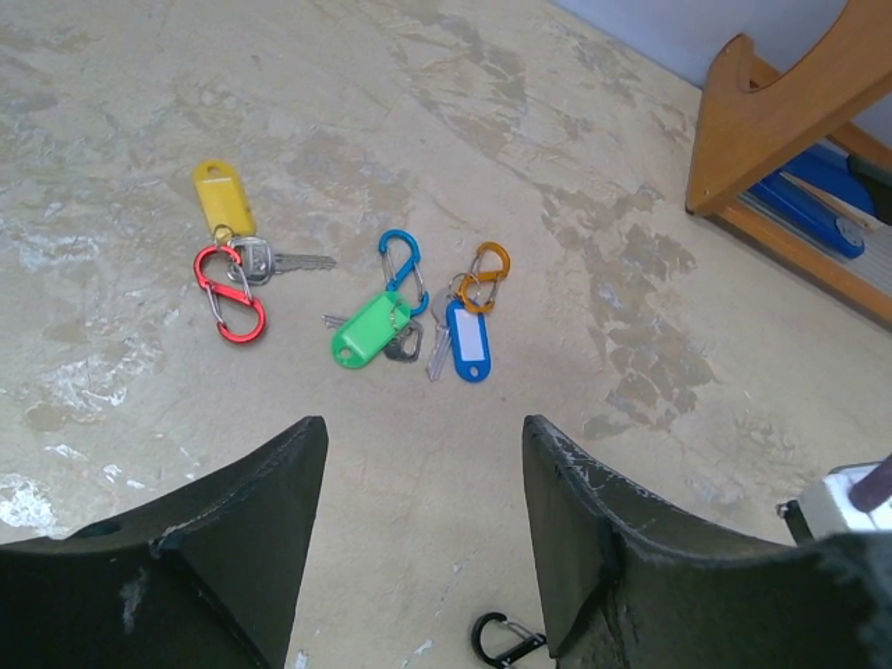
(1) Going from the blue clip @ (395, 278) to the green-tagged key @ (382, 319), what are the camera-frame left/right, up/down and forward/back distances?
Options: left by 0.5 centimeters, down by 2.3 centimeters, back by 1.3 centimeters | left by 0.5 centimeters, up by 2.3 centimeters, back by 1.3 centimeters
Solution: left by 0.5 centimeters, down by 2.3 centimeters, back by 1.3 centimeters
(2) What lateral direction should the gripper take to retreat from the blue-tagged key @ (466, 326)?
Options: left | right
Solution: left
